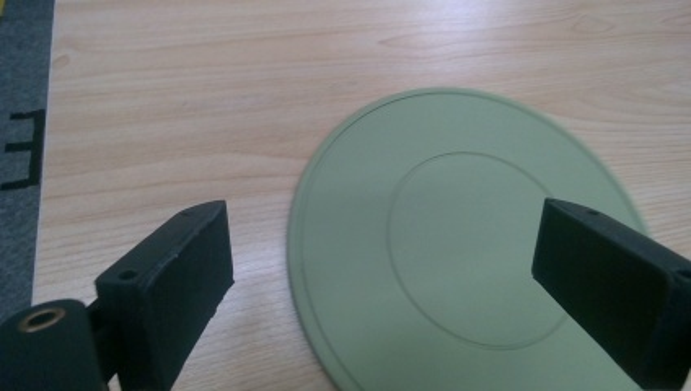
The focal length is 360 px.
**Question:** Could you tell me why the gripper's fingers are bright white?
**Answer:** The gripper's fingers are not white; they are black or very dark.

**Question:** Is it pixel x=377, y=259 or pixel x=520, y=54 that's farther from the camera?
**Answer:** Pixel x=520, y=54

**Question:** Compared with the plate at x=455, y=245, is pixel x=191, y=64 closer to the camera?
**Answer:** No

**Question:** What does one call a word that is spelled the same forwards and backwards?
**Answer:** Such a word is called a palindrome.

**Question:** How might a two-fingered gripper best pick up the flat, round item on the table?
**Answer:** Grip it by its rim.

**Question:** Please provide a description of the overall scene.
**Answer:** A flat, round green object lies on a light wood-grain surface, between the two dark jaws of a gripper. A strip of dark grey, carpet-like flooring with black markings is visible along the left side.

